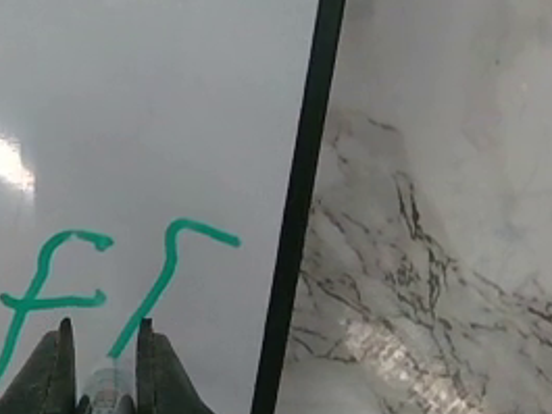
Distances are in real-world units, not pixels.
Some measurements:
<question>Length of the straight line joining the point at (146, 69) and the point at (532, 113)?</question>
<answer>127 mm</answer>
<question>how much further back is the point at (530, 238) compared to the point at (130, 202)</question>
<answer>63 mm</answer>
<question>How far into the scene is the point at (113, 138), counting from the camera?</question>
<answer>186 mm</answer>
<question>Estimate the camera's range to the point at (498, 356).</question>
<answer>246 mm</answer>
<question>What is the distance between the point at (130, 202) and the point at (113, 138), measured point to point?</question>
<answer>16 mm</answer>
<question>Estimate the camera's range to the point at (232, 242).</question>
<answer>195 mm</answer>
